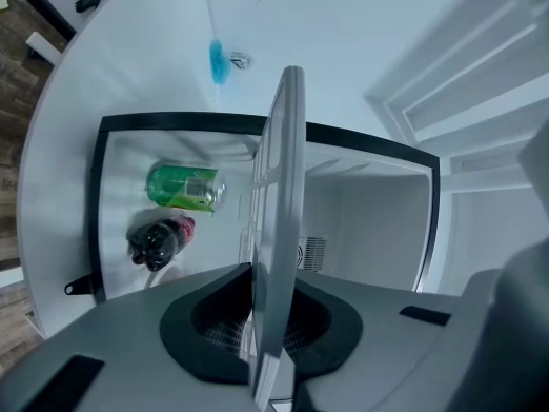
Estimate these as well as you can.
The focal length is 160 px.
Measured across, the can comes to 6.1 cm.
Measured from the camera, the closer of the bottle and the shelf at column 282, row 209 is the shelf.
